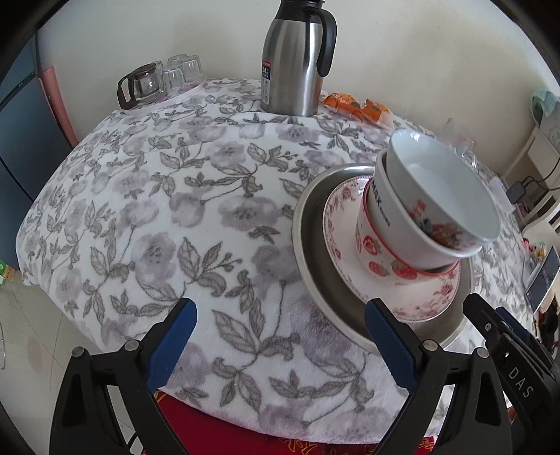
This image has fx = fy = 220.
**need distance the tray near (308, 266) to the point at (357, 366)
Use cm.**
12.5

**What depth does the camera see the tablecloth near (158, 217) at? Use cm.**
25.5

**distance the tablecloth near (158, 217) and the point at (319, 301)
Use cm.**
23.0

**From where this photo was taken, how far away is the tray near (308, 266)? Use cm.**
17.3

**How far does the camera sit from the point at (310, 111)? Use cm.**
38.5

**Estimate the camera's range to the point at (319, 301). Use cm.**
15.7

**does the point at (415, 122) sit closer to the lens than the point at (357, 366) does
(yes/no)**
No.

